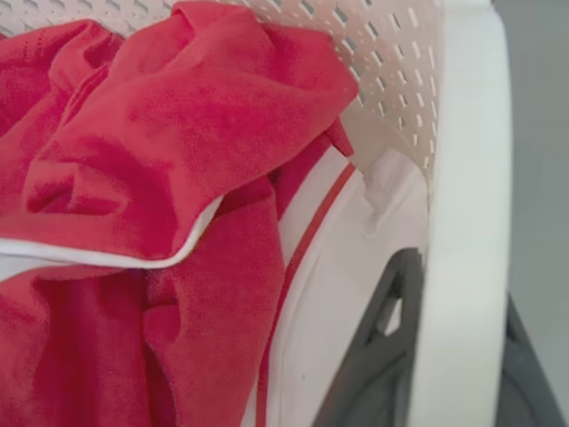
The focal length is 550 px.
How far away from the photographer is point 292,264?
175 millimetres

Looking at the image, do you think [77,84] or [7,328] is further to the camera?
[77,84]

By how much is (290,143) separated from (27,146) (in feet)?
0.376

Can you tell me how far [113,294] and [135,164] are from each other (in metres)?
0.039

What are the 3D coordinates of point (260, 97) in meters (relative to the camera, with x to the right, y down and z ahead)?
(-0.006, -0.032, 0.157)

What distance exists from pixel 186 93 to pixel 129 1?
0.071 metres

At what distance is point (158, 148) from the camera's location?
0.153m

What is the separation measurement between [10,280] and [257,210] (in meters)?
0.062

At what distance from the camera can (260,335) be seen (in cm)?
17.3

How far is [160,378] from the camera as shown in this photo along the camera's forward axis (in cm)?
17.7

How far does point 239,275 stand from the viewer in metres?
0.171

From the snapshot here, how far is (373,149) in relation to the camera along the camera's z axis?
0.191 metres

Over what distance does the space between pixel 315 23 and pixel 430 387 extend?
139 millimetres

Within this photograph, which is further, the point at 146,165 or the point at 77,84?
the point at 77,84

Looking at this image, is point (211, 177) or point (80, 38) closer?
point (211, 177)

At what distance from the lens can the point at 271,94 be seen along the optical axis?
15.8 centimetres

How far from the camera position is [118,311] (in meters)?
0.171

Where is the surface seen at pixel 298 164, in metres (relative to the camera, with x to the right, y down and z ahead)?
(0.005, -0.015, 0.178)

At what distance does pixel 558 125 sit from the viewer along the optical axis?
22.0cm

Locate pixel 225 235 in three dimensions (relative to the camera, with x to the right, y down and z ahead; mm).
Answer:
(-16, 6, 169)

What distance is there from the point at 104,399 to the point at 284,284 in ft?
0.186
